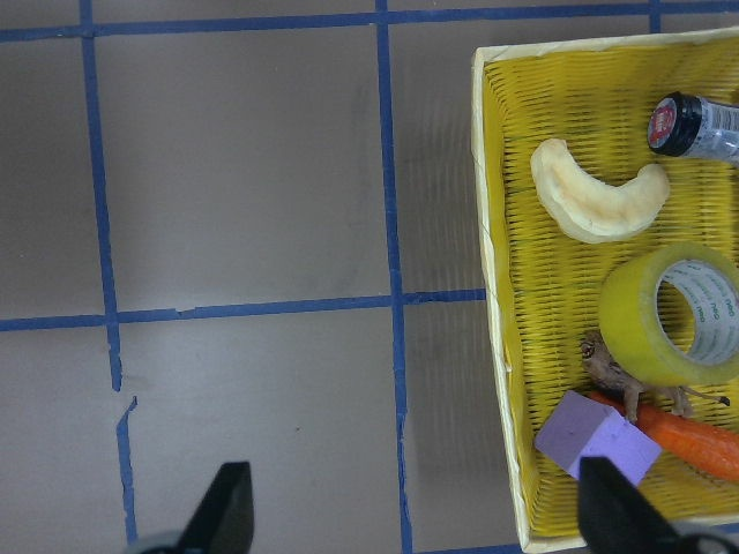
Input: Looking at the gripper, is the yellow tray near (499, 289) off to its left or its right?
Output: right
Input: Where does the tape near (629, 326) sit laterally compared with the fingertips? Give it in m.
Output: right by 0.180 metres
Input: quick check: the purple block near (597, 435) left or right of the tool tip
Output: right
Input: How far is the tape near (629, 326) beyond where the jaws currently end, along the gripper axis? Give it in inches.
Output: 9.7 inches
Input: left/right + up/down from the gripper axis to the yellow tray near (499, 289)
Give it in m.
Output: right by 0.082 metres; up by 0.024 metres
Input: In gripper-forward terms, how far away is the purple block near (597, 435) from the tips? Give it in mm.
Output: 239 millimetres
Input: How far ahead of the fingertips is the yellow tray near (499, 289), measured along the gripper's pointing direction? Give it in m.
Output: 0.249 metres
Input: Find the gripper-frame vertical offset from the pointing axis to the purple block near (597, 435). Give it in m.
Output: down by 0.086 metres
